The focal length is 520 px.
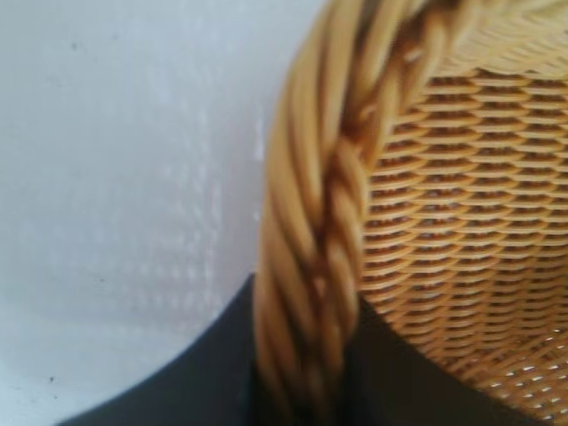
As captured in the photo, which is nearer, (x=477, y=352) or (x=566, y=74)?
(x=566, y=74)

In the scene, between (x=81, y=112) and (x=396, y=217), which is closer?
(x=81, y=112)

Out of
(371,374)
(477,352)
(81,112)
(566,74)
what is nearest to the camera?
(371,374)

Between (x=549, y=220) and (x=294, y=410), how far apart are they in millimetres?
156

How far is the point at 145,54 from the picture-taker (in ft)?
0.454

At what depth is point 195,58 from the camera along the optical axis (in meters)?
0.143

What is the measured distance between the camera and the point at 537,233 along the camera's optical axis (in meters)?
0.205

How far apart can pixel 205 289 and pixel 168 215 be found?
3.0 centimetres

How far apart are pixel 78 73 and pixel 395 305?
134 millimetres

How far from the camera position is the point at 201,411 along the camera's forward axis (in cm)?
6.4

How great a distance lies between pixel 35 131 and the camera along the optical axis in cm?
13.6

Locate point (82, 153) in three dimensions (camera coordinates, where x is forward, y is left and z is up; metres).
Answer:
(0.142, 0.054, 0.016)

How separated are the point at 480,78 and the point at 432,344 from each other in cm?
10.5

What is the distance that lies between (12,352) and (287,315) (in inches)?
4.42

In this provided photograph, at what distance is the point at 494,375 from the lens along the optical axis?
218 millimetres

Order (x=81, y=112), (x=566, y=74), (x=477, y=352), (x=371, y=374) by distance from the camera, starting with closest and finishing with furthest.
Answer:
(x=371, y=374) → (x=81, y=112) → (x=566, y=74) → (x=477, y=352)

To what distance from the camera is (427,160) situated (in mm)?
180

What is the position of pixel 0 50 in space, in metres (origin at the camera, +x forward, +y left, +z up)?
(0.127, 0.068, 0.039)

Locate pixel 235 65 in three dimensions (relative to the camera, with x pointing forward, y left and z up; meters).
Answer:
(0.148, 0.014, 0.042)

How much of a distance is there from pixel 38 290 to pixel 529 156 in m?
0.172

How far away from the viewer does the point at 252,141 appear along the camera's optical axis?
15.8cm

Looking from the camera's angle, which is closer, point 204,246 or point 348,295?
point 348,295

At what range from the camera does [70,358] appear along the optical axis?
0.167 m
